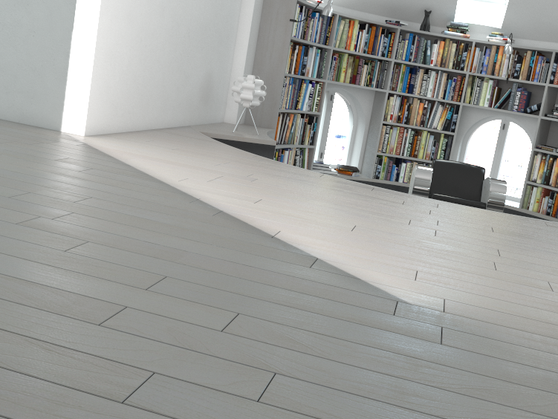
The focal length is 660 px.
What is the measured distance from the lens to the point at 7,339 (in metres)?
1.33

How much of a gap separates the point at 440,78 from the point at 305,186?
4.96m

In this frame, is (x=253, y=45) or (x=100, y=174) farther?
(x=253, y=45)

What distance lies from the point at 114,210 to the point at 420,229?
1.39 m

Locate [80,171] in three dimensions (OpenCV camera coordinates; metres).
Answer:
(-0.91, -0.17, 3.05)

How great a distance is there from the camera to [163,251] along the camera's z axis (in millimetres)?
2065

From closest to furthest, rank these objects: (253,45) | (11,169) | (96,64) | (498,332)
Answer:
1. (498,332)
2. (11,169)
3. (96,64)
4. (253,45)

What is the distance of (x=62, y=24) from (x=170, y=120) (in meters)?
1.45

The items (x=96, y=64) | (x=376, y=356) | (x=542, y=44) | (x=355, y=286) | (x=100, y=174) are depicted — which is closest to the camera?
(x=376, y=356)

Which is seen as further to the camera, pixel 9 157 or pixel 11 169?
pixel 9 157

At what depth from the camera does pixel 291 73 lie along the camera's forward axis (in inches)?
274

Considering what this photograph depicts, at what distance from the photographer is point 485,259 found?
265cm

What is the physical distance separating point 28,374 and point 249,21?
5623mm

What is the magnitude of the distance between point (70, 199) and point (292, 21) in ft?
14.9

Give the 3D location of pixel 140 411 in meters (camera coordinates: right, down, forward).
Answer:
(-0.24, 0.34, 1.16)

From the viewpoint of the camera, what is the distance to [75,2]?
4.02 m

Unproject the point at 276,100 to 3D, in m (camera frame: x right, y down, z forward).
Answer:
(-0.02, -1.12, 6.74)

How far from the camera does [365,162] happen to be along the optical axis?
27.4 ft

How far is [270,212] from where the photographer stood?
9.37ft

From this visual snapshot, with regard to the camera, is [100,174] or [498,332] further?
[100,174]

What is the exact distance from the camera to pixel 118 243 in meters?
2.07

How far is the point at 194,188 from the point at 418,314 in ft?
4.99

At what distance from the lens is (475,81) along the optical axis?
794 cm
